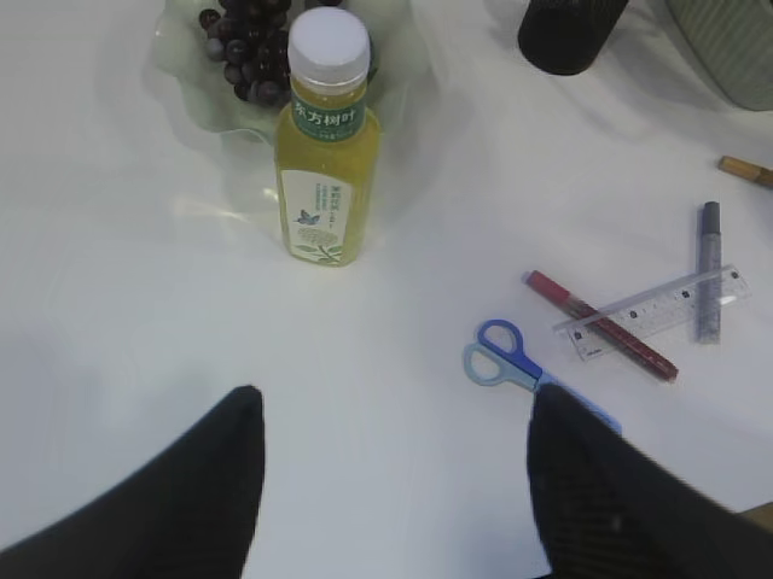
With respect to the gripper, is the ruler @ [656, 310] located on the left or on the right?
right
In the gripper's frame of reference, is the bottle @ [329, 133] up or down from the jaws' axis, and how much in m? Positive means up.
0.025
What's the camera depth reading for the bottle @ [329, 133] in m?
0.327
How far does the hand have to reach forward to get level with the ruler @ [656, 310] in m?
0.330
Measure the sideways offset of the bottle @ [329, 133] from the jaws. Give it in m. Count right as positive.
-0.036
